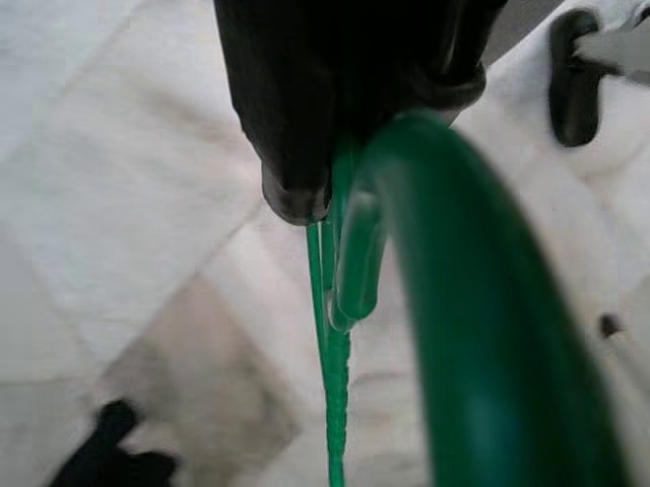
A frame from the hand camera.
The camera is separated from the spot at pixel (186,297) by 0.646 metres.
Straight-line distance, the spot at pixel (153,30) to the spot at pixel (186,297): 0.401 metres.
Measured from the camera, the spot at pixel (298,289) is 0.643 metres away.
